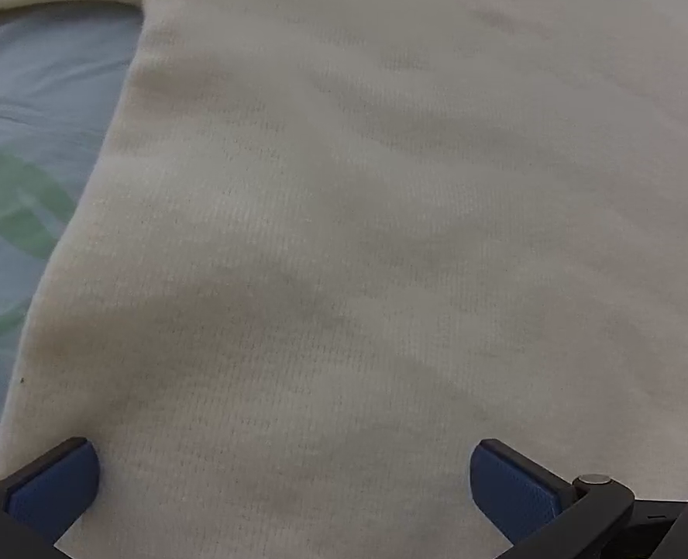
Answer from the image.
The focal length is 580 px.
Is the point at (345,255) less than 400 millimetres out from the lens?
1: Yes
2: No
1
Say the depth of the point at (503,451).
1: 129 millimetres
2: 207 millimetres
1
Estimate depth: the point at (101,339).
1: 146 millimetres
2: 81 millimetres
1
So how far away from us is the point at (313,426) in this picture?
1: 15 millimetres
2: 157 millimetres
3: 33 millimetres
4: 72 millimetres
2
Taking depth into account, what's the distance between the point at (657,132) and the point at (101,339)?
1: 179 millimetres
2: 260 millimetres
2
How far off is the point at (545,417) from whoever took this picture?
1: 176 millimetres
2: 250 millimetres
1
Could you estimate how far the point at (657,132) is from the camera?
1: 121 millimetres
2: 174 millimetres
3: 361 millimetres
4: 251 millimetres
4
